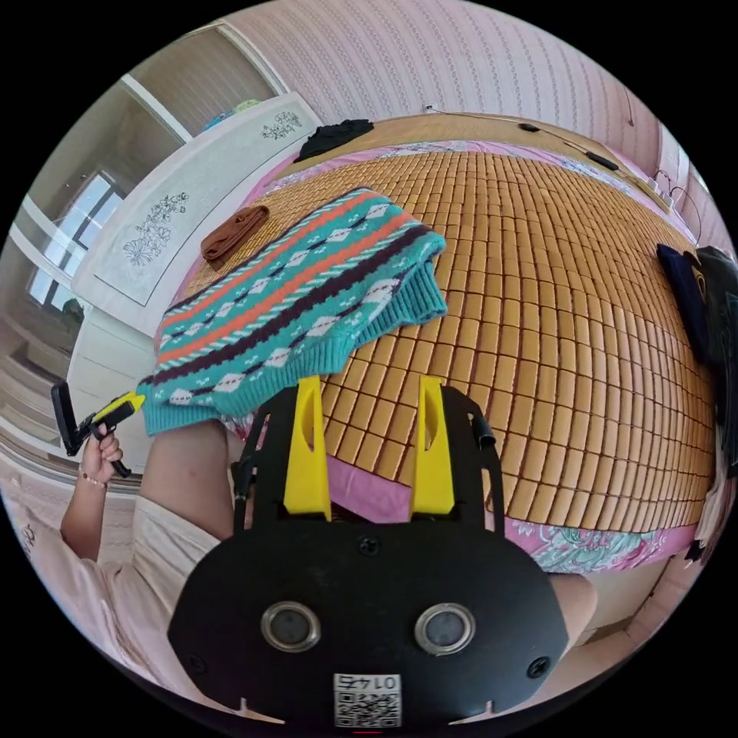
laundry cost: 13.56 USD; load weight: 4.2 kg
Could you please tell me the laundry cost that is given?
The laundry cost is 13.56 USD.
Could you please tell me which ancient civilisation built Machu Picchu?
Machu Picchu was built by the Inca.
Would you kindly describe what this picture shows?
A person is using hand-held grippers with yellow fingers over a bed covered by a tiled mat, with a patterned knit garment and other clothes lying around it.
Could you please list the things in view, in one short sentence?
I can see a patterned knit garment, a folded brown item, dark clothes, a tiled mat on a bed, a headboard, and two grippers with yellow fingers.
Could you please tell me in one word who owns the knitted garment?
Unknown.
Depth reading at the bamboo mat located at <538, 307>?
21.2 centimeters
